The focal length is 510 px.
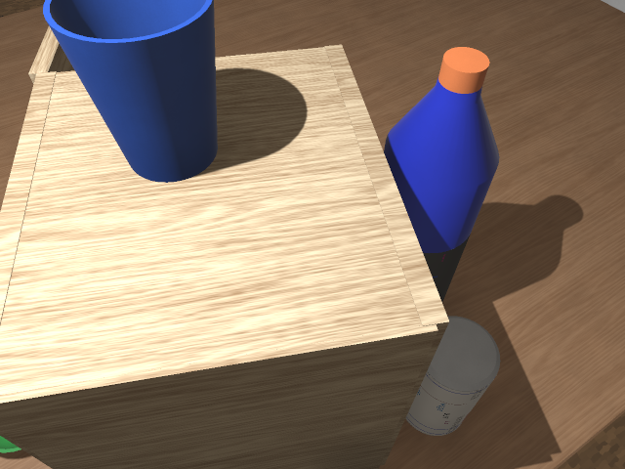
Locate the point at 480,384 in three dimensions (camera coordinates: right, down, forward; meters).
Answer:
(0.131, 0.117, 0.394)

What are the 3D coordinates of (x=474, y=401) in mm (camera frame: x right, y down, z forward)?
(133, 137, 418)

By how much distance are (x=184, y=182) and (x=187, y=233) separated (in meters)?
0.041

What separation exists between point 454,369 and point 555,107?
569mm

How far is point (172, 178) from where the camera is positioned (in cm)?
30.9

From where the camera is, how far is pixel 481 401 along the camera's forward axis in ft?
1.666

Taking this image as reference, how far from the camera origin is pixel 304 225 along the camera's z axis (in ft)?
0.958

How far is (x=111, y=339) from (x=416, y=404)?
0.975 feet

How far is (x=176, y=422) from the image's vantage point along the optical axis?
0.284 meters

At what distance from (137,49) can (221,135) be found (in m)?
0.113

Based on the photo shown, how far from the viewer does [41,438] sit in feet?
0.876

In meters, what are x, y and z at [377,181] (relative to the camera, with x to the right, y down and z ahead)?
(0.040, -0.033, 0.313)

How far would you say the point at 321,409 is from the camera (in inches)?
12.24

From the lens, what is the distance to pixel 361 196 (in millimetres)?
306

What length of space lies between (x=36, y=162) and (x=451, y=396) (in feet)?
1.132

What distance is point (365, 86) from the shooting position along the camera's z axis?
828 millimetres

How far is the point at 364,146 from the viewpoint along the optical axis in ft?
1.092

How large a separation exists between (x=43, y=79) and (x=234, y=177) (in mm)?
181
